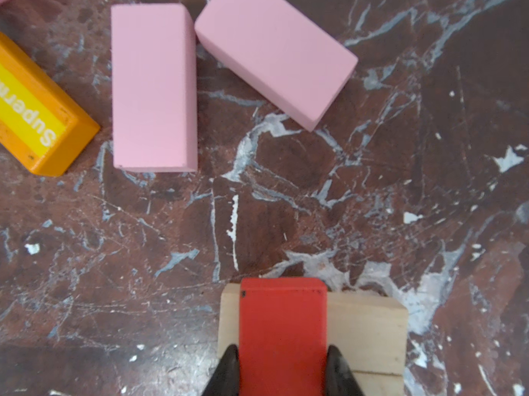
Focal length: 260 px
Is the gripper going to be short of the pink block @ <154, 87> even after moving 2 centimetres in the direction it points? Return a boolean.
true
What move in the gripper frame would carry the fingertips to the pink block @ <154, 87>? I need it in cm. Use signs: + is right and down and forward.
(-4.7, -8.2, 5.0)
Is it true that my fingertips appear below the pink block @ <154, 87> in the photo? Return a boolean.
true
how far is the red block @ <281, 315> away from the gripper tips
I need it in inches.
0.8
